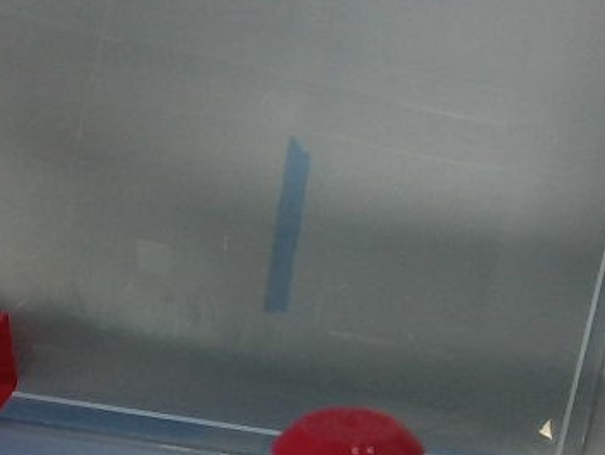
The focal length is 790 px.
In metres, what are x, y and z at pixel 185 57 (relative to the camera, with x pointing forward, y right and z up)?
(0.319, -0.047, 0.068)

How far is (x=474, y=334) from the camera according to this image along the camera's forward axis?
13.57 inches

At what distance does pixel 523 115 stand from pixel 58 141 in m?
0.193

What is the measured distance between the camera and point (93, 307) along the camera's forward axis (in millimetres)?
323

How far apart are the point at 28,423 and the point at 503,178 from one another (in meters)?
0.224

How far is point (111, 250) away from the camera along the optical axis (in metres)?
0.322

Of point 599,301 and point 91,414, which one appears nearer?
point 91,414

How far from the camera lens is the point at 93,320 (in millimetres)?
324

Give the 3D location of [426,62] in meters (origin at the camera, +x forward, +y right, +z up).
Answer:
(0.331, 0.051, 0.068)

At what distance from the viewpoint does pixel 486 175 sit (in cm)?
33.9

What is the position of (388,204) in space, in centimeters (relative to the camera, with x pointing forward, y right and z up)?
(33.4, 3.6, 1.0)

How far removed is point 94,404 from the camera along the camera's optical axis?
327 mm

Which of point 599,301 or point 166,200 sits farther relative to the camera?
point 599,301

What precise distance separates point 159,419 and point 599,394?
0.195 m

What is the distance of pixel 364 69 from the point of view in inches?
12.91

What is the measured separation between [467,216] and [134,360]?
15.3 cm

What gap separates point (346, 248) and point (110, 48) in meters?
0.125

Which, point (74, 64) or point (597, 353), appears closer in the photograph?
point (74, 64)

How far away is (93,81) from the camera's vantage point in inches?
12.41

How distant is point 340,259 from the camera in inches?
13.14

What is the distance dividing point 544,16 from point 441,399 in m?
0.169
